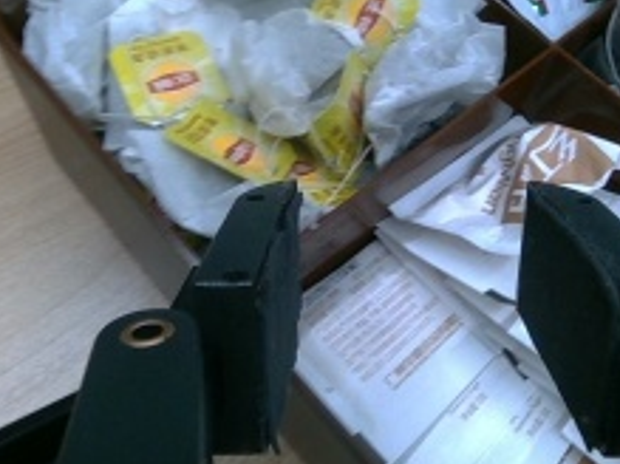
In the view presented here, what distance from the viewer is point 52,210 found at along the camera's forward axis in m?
0.197

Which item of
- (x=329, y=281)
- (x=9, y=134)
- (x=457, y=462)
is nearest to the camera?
(x=457, y=462)

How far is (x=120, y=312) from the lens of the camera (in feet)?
0.609

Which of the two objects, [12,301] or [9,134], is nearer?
[12,301]

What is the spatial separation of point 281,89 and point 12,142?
0.103 meters

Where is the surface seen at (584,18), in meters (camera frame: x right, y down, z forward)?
(0.098, -0.076, 0.207)

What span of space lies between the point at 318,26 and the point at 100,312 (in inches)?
4.22

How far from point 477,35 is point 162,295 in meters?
0.120

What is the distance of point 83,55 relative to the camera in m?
0.170

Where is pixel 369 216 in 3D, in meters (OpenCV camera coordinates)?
(0.017, -0.004, 0.169)

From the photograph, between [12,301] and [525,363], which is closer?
[525,363]

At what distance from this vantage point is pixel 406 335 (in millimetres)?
169

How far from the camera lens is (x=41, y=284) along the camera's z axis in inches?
7.36

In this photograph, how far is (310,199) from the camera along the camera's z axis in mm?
164

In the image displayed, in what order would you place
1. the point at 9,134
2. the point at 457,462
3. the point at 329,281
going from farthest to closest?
the point at 9,134 → the point at 329,281 → the point at 457,462

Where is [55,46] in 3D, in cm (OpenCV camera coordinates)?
(-6.9, -5.1, 16.8)

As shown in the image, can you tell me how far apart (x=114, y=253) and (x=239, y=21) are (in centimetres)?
8.2

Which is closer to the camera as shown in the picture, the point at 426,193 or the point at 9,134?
the point at 426,193

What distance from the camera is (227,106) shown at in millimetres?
177

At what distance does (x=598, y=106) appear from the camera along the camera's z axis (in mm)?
178

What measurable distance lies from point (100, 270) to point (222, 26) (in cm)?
8.4

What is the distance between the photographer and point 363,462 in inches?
4.55

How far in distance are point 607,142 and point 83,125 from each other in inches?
5.60
